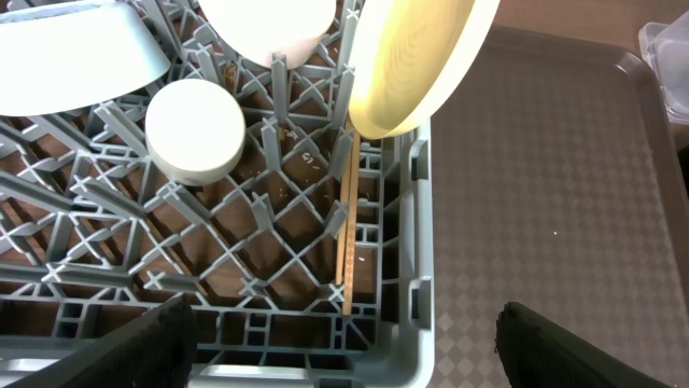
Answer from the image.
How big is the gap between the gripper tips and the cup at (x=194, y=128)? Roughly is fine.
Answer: 7 inches
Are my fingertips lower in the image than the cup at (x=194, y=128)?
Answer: yes
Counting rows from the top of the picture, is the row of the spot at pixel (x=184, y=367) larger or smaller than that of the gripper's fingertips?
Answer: larger
